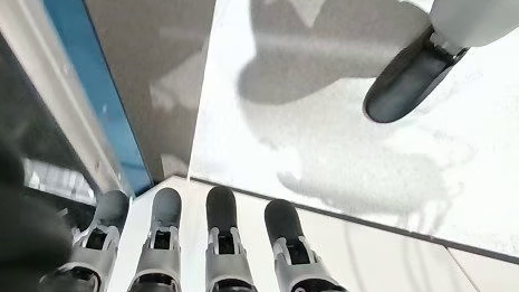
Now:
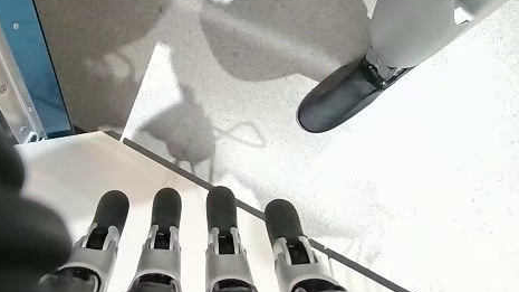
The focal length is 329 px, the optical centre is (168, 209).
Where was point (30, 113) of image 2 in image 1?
[120, 180]
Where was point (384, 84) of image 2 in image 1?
[455, 58]
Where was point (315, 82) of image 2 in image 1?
[375, 74]
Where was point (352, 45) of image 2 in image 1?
[406, 27]
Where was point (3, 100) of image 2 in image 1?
[97, 173]
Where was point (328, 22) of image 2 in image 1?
[375, 14]
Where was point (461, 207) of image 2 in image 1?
out of view
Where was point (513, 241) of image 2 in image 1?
out of view
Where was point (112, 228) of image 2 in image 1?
on the gripper
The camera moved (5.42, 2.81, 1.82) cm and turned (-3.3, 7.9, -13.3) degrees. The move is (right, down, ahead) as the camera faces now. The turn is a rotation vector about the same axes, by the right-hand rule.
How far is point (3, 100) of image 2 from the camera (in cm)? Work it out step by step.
Match in image 1: (97, 173)
Lens distortion: small
Without the rotation = (97, 173) rotated by (3.3, -7.9, 13.3) degrees = (60, 130)
Parallax in x = 60 - 3 = 57 px
Pixels from centre = 60 - 168 = -108 px
Depth = (focal length * move right - pixels from centre * move ahead) / parallax = (329 * 5.42 - (-108) * 1.82) / 57 = (1783.18 - (-196.56)) / 57 = 1979.74 / 57 = 34.7 cm
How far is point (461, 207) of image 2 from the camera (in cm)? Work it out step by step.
Match in image 1: out of view, so can't triangulate
Depth by eye: about 45.6 cm
